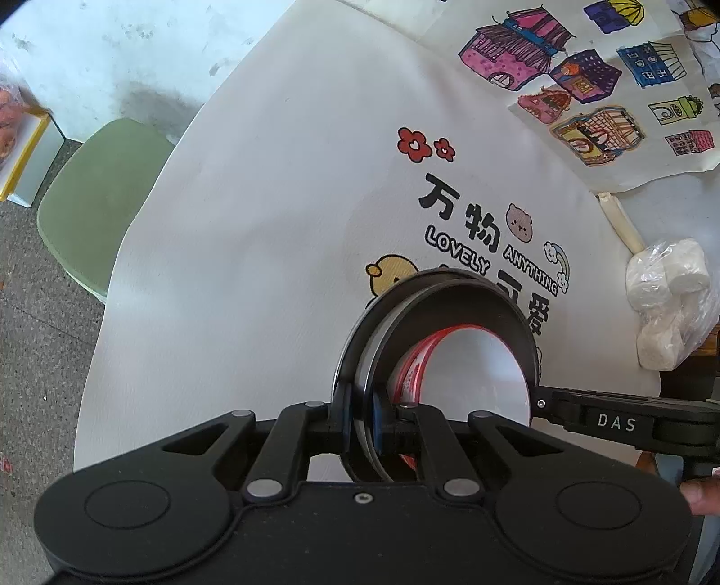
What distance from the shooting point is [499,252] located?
272mm

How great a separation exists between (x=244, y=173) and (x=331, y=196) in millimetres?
59

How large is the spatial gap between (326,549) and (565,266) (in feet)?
1.191

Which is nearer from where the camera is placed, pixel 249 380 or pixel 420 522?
pixel 420 522

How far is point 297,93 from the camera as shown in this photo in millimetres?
203

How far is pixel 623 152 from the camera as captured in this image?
0.904ft

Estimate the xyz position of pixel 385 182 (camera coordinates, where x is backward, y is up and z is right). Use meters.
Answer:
(-0.228, 0.092, 0.016)

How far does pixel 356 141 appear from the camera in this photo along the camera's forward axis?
0.724 feet

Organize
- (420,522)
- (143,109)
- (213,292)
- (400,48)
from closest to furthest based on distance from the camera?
(420,522)
(213,292)
(400,48)
(143,109)

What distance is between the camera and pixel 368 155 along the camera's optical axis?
0.224m

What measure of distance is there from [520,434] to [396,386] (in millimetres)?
69

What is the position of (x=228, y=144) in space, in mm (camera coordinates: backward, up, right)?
(-184, 106, -87)

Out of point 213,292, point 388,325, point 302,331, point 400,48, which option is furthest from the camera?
point 400,48

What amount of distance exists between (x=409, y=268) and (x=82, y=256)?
44.9cm

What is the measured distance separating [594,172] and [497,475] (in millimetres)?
423

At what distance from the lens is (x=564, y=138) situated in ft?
0.991

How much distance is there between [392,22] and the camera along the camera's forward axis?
0.768 feet

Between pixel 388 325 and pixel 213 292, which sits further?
pixel 213 292

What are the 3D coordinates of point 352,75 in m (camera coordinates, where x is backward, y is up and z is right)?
(-0.221, 0.187, -0.009)

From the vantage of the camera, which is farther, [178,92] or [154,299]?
[178,92]

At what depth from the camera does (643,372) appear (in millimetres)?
412

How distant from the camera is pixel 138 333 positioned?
16.0 cm

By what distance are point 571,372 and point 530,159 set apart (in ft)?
0.772
